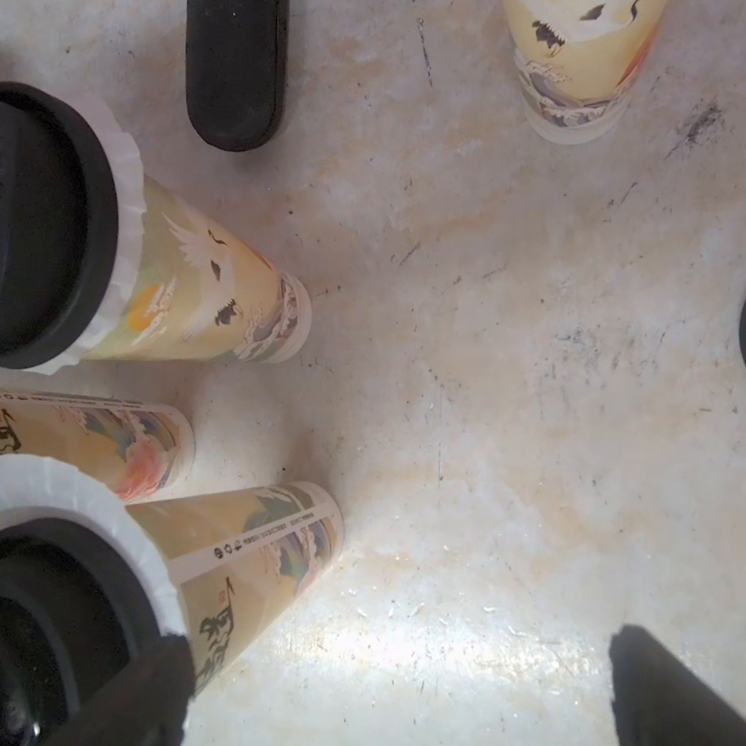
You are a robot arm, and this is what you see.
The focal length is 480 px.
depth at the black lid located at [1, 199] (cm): 15.7
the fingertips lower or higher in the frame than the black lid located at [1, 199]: lower
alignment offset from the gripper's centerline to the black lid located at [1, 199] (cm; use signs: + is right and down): -13.1, -7.2
